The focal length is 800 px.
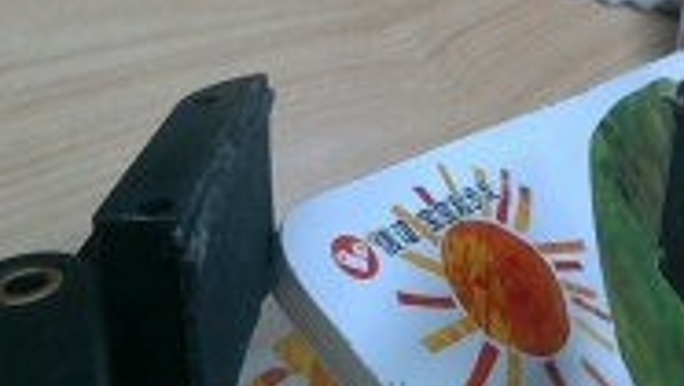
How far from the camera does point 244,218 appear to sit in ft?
0.296

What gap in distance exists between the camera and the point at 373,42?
216 mm

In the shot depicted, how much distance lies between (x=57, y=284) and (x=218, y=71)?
5.11 inches

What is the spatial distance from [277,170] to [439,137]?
0.045 meters

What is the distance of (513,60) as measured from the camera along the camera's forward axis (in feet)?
0.747

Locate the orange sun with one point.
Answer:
(505, 288)

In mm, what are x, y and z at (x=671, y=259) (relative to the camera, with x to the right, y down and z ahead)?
(41, 8, 97)

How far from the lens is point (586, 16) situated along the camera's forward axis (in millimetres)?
251

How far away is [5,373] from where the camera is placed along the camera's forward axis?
6.1 centimetres

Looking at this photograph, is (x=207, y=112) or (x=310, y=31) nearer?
(x=207, y=112)

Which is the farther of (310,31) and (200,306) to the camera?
(310,31)

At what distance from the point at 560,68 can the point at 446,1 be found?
39mm

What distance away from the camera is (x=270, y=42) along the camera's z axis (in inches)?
8.07

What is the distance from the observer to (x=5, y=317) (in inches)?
2.62

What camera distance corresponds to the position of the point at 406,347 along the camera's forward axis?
98 mm

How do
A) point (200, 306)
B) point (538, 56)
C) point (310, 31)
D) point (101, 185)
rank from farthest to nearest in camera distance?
point (538, 56) > point (310, 31) > point (101, 185) > point (200, 306)

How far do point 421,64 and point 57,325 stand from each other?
163 mm

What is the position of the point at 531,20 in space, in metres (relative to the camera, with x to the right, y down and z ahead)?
(0.059, -0.054, 0.242)
